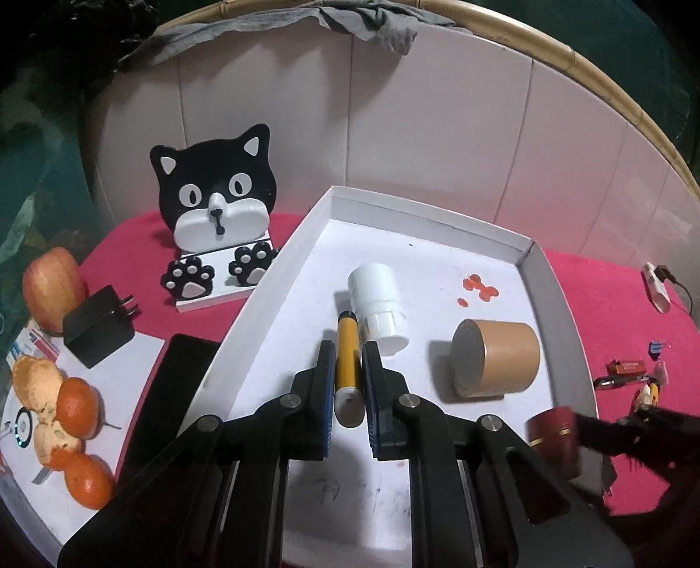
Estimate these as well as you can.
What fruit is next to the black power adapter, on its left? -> An apple
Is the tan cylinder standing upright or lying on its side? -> Lying on its side
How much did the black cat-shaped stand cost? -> Can't tell from the photo
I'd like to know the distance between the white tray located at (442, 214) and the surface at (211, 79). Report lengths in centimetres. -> Just about 29.9 cm.
